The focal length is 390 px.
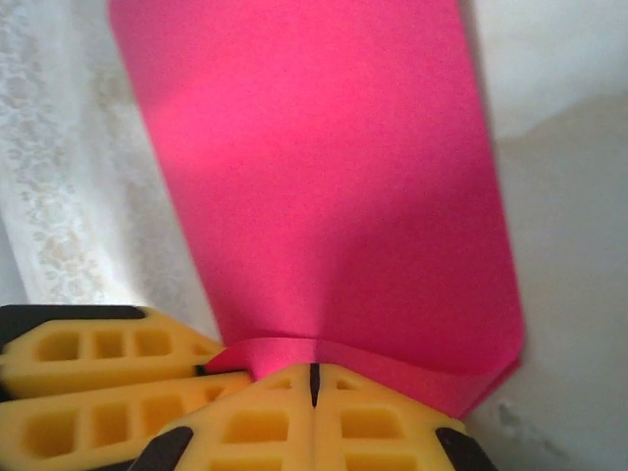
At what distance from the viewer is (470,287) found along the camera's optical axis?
0.061 m

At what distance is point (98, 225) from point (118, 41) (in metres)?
0.104

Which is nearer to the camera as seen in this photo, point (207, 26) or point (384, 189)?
point (384, 189)

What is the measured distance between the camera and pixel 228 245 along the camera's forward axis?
0.361 feet

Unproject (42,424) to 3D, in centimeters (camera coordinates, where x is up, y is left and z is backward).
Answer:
(-4.1, 6.0, -8.4)

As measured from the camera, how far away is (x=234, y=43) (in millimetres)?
86

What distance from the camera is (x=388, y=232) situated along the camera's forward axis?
6.9cm

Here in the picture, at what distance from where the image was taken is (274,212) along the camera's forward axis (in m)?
0.091

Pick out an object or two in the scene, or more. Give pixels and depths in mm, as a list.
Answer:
- sheet (324,196): 78 mm

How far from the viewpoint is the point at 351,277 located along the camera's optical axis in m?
0.078

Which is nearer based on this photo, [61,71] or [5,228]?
[61,71]

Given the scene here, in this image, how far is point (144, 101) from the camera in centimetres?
12.4

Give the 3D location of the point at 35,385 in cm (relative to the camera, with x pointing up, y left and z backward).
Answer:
(-3.5, 6.7, -9.2)

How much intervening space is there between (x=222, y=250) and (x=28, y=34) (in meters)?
0.188

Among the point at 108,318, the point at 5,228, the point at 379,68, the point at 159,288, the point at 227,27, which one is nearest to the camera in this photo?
the point at 379,68

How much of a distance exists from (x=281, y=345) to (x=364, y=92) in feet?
0.219

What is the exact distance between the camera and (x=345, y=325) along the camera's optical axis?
83 mm

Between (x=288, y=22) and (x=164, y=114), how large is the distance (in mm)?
60
